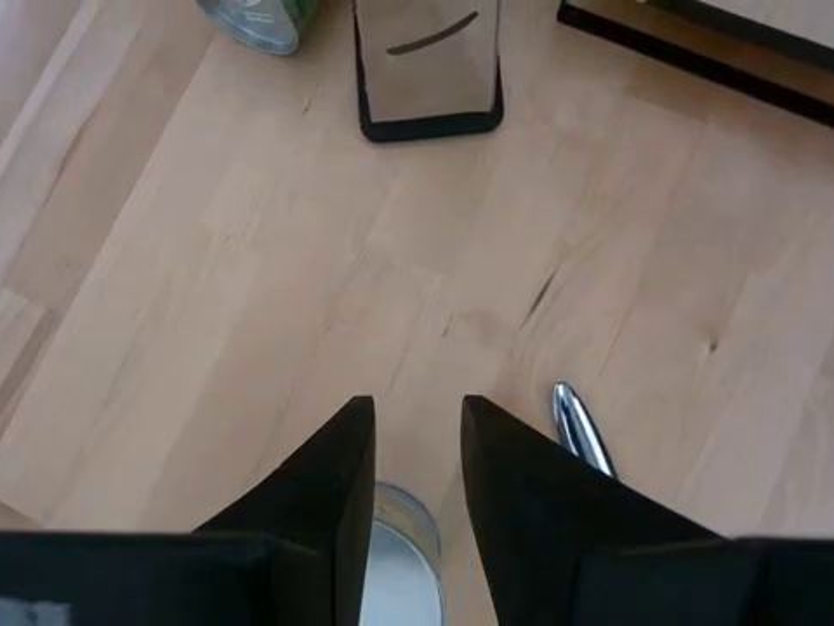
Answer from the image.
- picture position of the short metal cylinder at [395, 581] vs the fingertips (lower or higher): lower
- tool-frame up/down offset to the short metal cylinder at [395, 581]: down by 11.2 cm
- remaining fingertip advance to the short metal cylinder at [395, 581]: 7.0 cm
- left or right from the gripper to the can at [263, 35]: left
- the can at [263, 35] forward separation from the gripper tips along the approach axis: 24.6 cm
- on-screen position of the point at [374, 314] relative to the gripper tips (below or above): above
